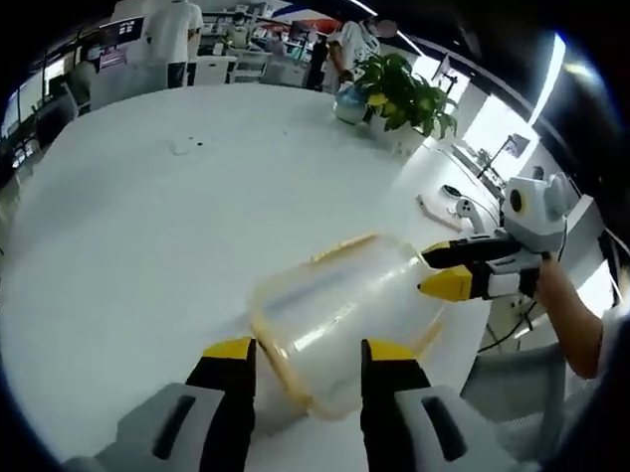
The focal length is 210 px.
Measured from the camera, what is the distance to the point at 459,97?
3.407 metres

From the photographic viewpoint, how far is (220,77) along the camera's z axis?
190.5cm

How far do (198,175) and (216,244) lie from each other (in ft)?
0.450

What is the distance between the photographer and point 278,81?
2.108 metres

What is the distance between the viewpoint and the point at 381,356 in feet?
0.278

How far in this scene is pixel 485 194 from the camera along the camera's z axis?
102.9 cm

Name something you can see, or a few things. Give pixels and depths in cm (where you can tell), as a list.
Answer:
- white table [145,226]: 19.5 cm
- clear plastic container [344,310]
- potted plant [399,91]: 47.9 cm

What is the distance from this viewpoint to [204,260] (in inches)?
7.92

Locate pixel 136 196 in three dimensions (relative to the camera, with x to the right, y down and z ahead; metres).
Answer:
(-0.251, -0.059, 0.214)

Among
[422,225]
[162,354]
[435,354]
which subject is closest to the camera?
[162,354]

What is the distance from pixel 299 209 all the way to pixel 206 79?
2.783 metres

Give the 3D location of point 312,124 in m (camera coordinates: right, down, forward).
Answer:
(-0.008, -0.327, 0.557)

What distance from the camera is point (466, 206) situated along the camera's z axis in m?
0.519

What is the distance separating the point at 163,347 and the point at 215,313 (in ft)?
0.208

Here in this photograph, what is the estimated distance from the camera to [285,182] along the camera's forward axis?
0.329 metres

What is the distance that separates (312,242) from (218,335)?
6.19 inches

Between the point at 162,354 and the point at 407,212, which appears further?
the point at 407,212

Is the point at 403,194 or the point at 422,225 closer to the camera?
the point at 422,225
